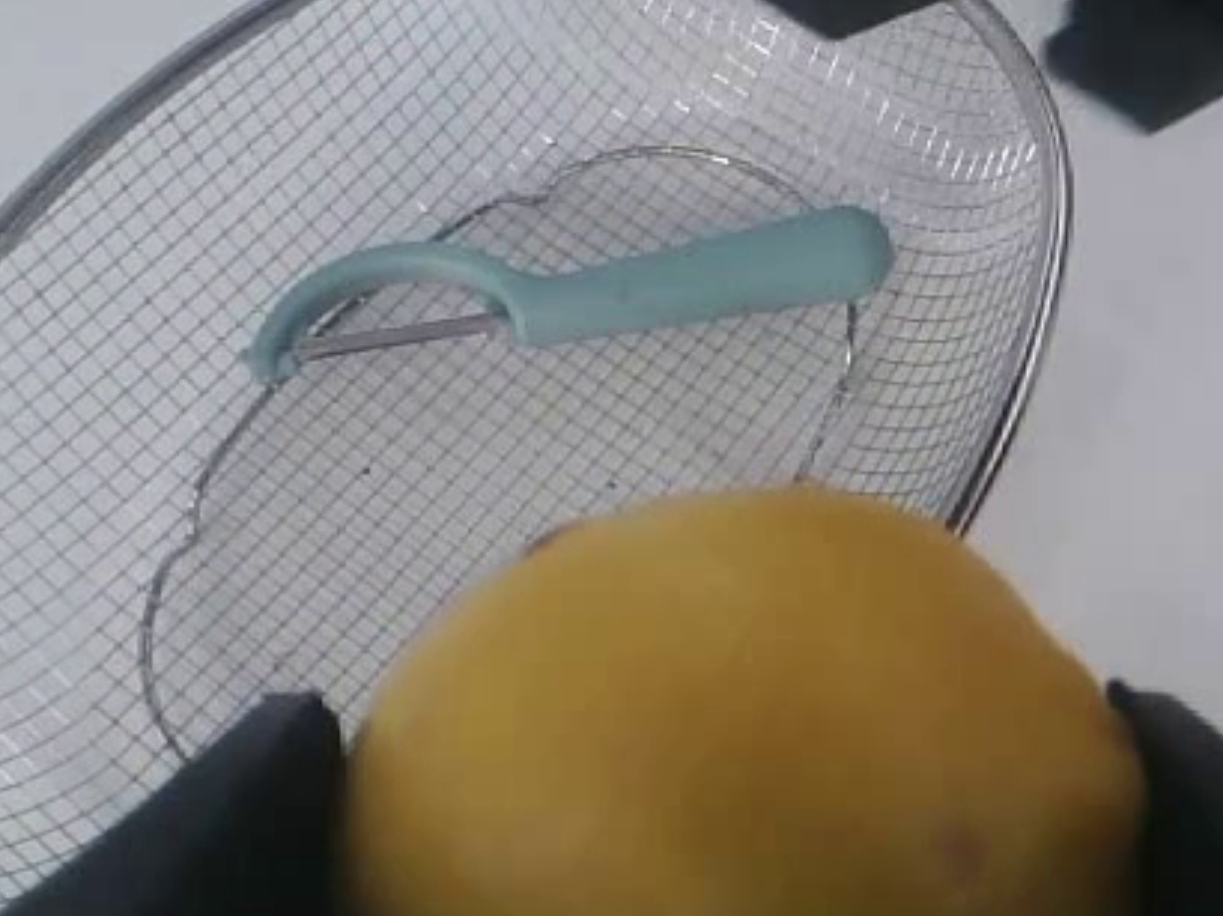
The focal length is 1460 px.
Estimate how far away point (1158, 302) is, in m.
0.387
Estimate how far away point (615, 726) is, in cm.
9.8
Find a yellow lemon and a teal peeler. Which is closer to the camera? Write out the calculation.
Yellow lemon: pixel (741, 848), depth ≈ 9.3 cm
Teal peeler: pixel (601, 296), depth ≈ 37.2 cm
Compare the depths: 9.3 < 37.2
Answer: yellow lemon
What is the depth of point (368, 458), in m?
0.354
